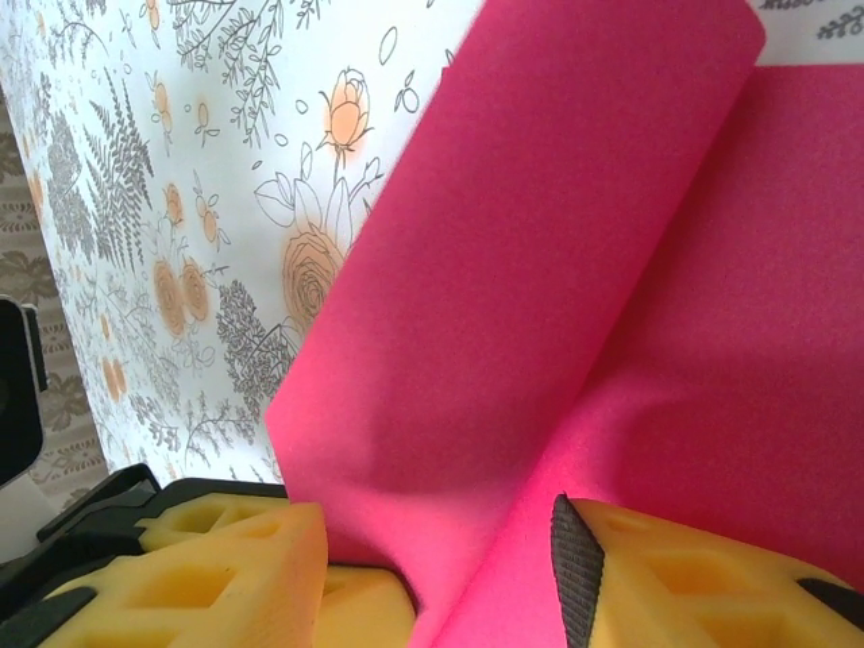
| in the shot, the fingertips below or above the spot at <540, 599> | Above. |
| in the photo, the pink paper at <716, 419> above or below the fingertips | Above. |
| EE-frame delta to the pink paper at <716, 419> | 0.04m right, then 0.02m up, then 0.00m back. |
